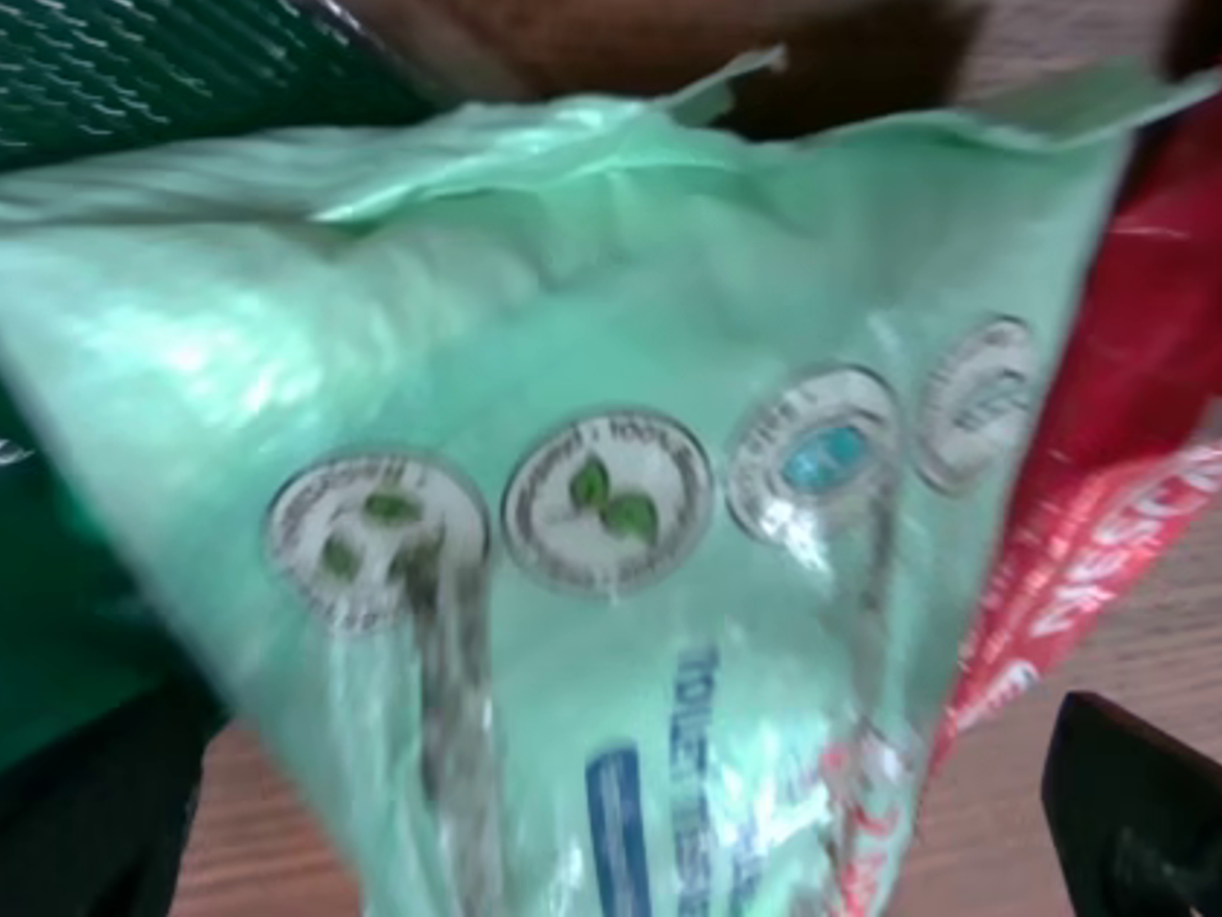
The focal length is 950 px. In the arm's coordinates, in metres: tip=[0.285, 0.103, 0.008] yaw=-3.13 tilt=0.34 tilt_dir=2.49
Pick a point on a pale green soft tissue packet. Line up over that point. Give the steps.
Pale green soft tissue packet: pixel (530, 394)
Where the gripper would land: (620, 737)
Error right in the image ≈ -0.007 m
Error up in the image ≈ 0.041 m
Image right, in the arm's axes = (cos(yaw), sin(yaw)) = (cos(-3.13), sin(-3.13)) = (-1.000, -0.012)
Image up, in the arm's axes = (-sin(yaw), cos(yaw)) = (0.012, -1.000)
Move = error right × image right + error up × image up = -0.007 × (-1.000, -0.012) + 0.041 × (0.012, -1.000) = (0.007, -0.041) m
Target = tip + move = (0.285, 0.103) + (0.007, -0.041) = (0.292, 0.062) m
Distance to move = √(0.007² + (-0.041)²) = 0.042 m
Lined up already (within 0.02 m)? 0.042 ≥ 0.02, so no
